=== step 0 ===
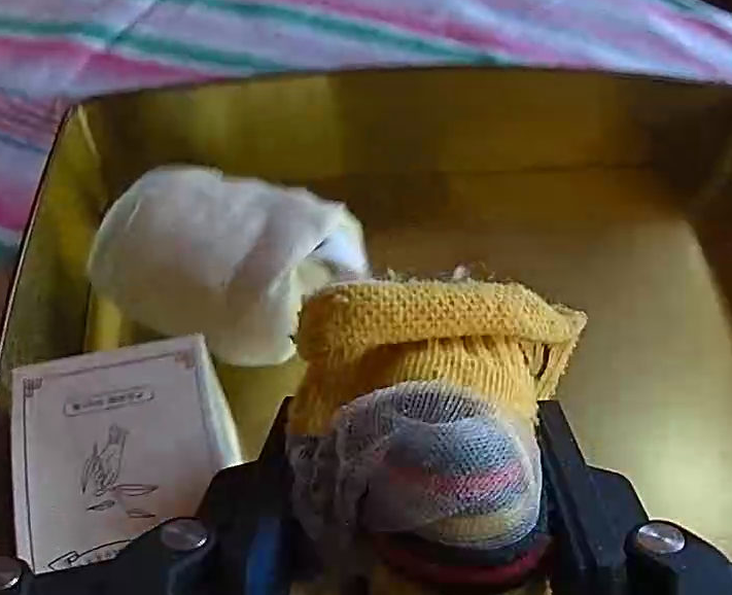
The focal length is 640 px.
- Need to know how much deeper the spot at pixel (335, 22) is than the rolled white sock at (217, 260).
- Approx. 129 mm.
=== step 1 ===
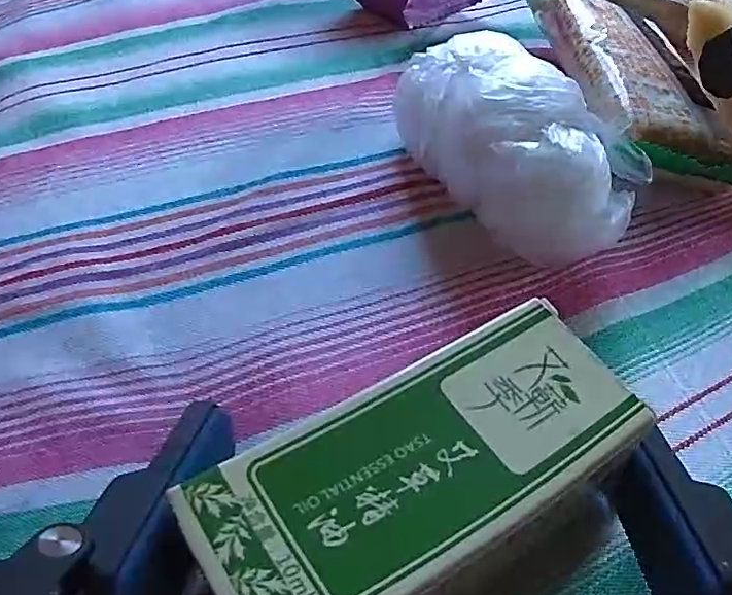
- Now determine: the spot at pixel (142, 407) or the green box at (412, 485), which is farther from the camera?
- The spot at pixel (142, 407).
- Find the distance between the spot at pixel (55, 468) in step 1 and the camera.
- Approx. 116 mm.
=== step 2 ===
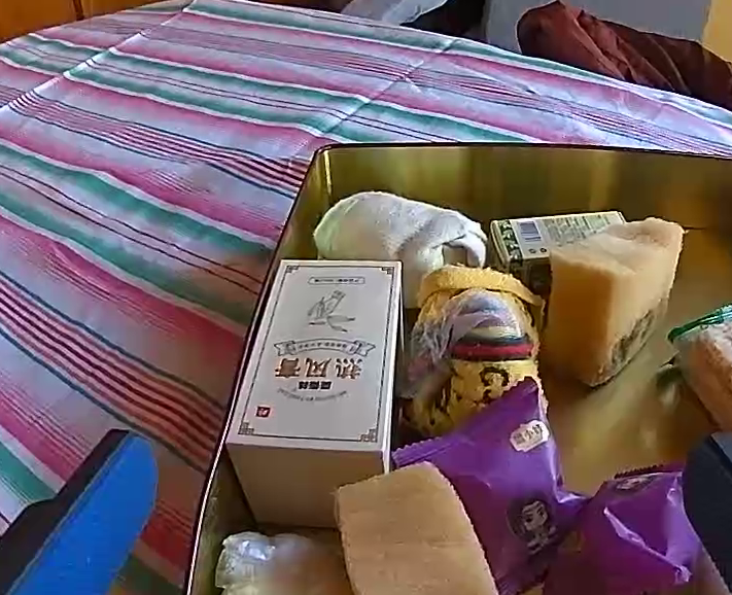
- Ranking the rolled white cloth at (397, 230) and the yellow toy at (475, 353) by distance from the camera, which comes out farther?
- The rolled white cloth.
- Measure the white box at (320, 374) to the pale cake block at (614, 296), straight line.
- Approx. 119 mm.
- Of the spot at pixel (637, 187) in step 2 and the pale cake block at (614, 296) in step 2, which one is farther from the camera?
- The spot at pixel (637, 187) in step 2.
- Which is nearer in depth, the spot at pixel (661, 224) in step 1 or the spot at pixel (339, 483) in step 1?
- The spot at pixel (339, 483) in step 1.
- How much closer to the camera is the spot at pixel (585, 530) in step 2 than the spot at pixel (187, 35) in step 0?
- 108 mm.
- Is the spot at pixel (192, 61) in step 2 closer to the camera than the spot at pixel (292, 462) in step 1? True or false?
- False.
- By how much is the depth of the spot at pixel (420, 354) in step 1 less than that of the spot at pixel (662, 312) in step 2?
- 140 mm.
